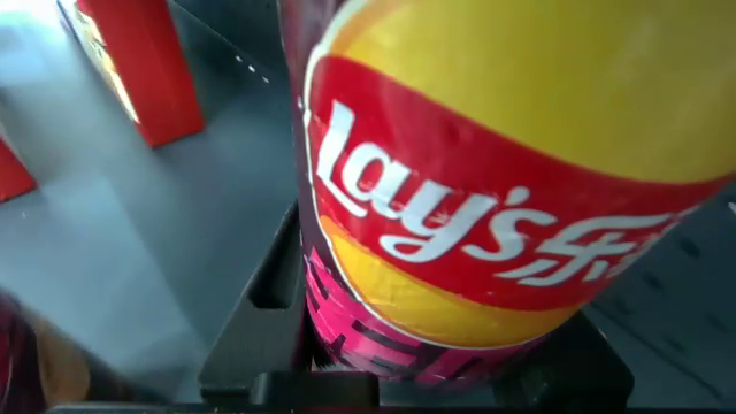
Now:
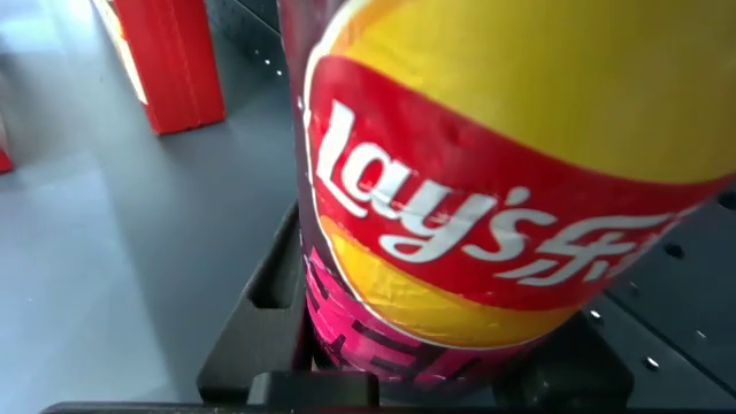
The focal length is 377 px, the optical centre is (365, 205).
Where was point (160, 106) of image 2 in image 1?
[149, 121]
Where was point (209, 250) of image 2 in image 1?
[207, 233]
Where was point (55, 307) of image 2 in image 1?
[92, 289]
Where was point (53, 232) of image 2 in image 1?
[77, 234]
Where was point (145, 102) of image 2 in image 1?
[137, 121]
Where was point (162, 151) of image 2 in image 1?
[156, 158]
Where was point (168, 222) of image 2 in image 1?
[170, 215]
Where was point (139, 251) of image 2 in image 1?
[150, 240]
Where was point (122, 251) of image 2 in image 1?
[136, 242]
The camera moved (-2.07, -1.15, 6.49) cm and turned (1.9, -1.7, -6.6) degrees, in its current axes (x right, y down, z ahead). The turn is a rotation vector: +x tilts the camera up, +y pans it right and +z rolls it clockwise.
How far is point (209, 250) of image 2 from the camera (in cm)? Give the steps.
In image 1: (207, 233)
Lens distortion: small
Without the rotation = (207, 233) rotated by (-1.9, 1.7, 6.6) degrees = (217, 228)
Parallax in y = 228 - 250 = -22 px
Pixels from centre = 228 - 205 = 23 px
Depth = (focal length * move down - pixels from centre * move ahead) / parallax = (377 * (-1.15) - 23 * 6.49) / (-22) = (-433.55 - 149.27) / (-22) = -582.82 / (-22) = 26.5 cm
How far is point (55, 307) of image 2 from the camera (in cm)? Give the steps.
In image 1: (92, 289)
Lens distortion: small
Without the rotation = (92, 289) rotated by (-1.9, 1.7, 6.6) degrees = (99, 269)
Parallax in x = 99 - 55 = 44 px
Pixels from centre = 99 - 365 = -266 px
Depth = (focal length * move right - pixels from centre * move ahead) / parallax = (377 * (-2.07) - (-266) * 6.49) / 44 = (-780.39 - (-1726.34)) / 44 = 945.95 / 44 = 21.5 cm
